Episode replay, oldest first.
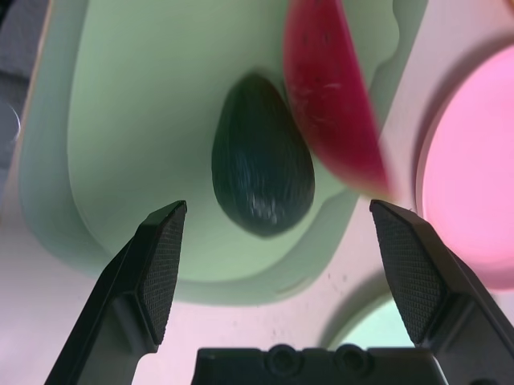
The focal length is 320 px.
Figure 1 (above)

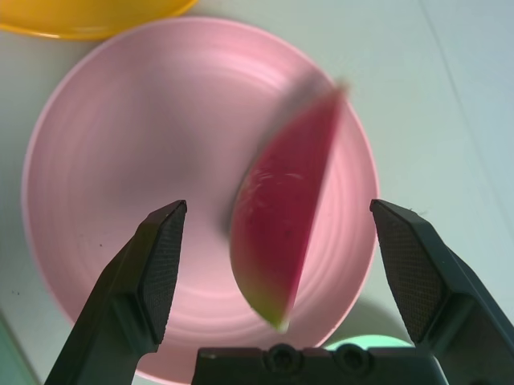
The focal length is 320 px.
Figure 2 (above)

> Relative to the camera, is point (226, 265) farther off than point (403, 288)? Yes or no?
yes
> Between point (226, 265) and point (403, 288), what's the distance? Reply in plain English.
Best guess: 9.7 centimeters.
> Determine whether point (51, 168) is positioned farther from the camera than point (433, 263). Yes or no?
yes
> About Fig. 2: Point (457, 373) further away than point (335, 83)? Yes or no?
no
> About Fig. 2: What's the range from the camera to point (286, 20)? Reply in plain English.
Approximately 19.2 centimeters.
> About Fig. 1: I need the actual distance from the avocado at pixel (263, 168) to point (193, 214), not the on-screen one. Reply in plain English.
I'd say 6.2 centimeters.
